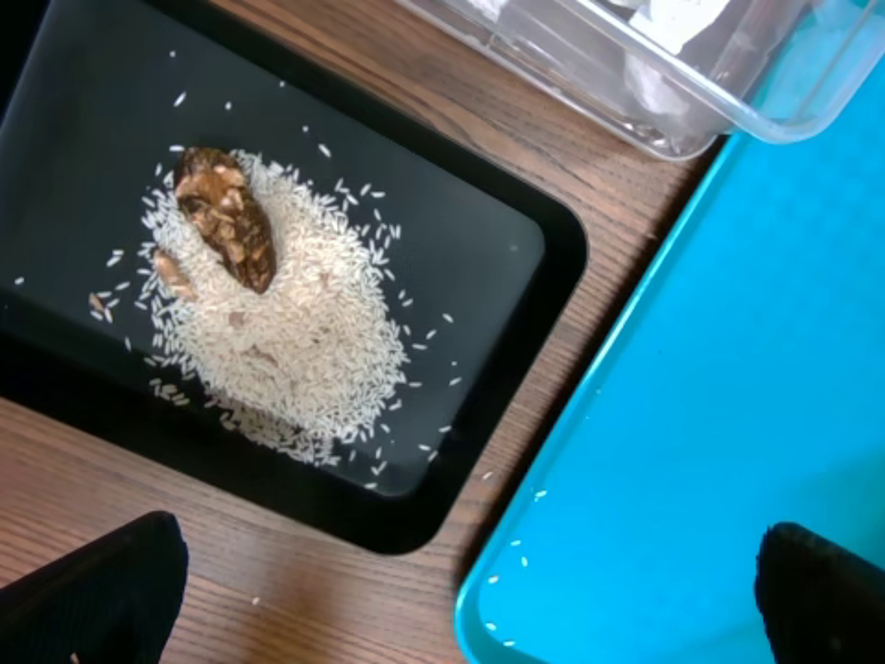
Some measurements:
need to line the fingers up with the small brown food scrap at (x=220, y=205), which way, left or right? left
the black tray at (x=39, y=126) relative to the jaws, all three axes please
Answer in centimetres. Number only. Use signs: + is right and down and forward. (-19.3, -3.9, 20.6)
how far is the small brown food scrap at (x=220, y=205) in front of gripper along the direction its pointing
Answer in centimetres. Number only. 18.6
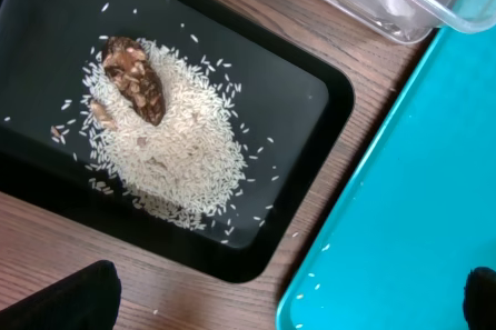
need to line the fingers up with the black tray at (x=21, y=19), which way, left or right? left
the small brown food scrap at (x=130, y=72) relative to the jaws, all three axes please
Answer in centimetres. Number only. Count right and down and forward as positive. (-11.6, -1.1, 18.4)
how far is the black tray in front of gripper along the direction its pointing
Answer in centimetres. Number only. 20.4
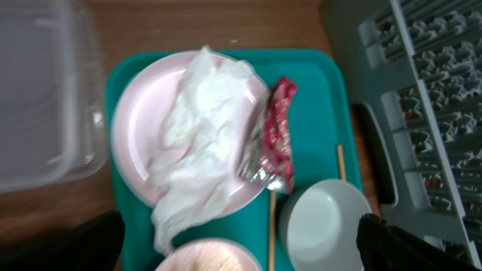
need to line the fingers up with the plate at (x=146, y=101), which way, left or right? left
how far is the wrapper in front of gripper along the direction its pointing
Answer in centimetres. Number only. 14.9
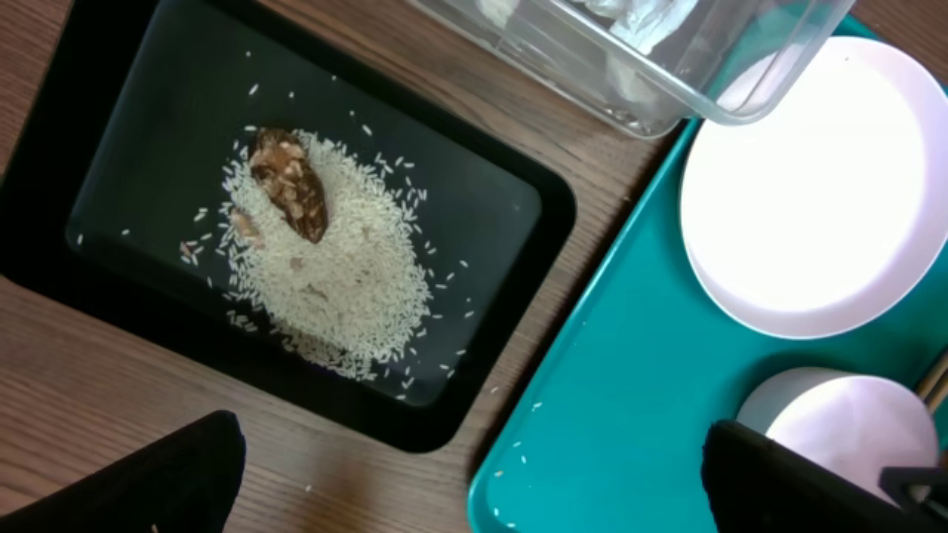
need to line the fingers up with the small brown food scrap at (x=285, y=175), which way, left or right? left
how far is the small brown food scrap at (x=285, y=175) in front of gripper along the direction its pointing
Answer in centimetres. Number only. 18.7
